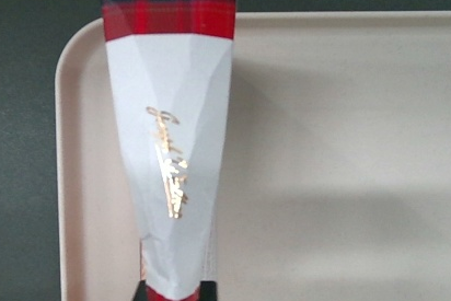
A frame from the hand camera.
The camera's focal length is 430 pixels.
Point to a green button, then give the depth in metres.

The camera can't see the green button from here.

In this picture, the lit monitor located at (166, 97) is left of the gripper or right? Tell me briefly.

There isn't a lit monitor in this view.

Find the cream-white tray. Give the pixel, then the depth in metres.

(377, 181), 0.227 meters

